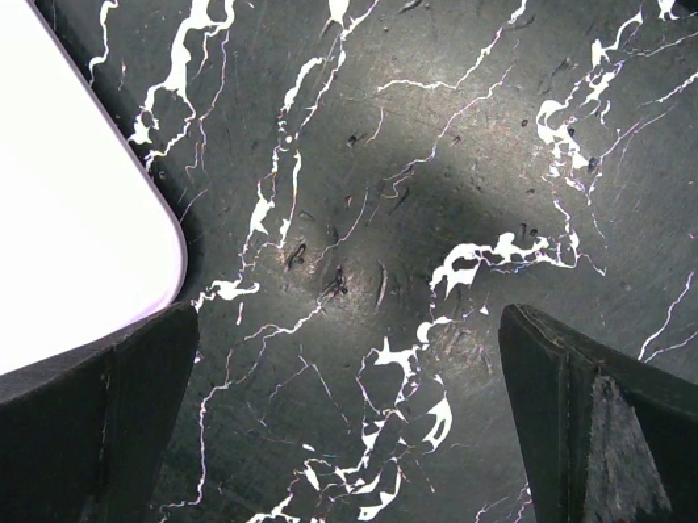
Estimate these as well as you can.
Which is at a greater distance from the camera, the spot at (x=360, y=283) or the spot at (x=134, y=455)?
(1) the spot at (x=360, y=283)
(2) the spot at (x=134, y=455)
Answer: 1
Can you tell how far the large lilac rectangular tray near (x=46, y=132) is from the camera?
(1) 14.3 centimeters
(2) 24.0 centimeters
Answer: 2
How far into the scene is the spot at (x=329, y=259), counting from the camera?
(1) 10.9 centimeters
(2) 2.4 centimeters
(3) 23.4 centimeters
(4) 5.1 centimeters
Answer: 3
Which of these two is further from the camera: the spot at (x=625, y=429), the spot at (x=560, y=255)?
(1) the spot at (x=560, y=255)
(2) the spot at (x=625, y=429)
Answer: 1
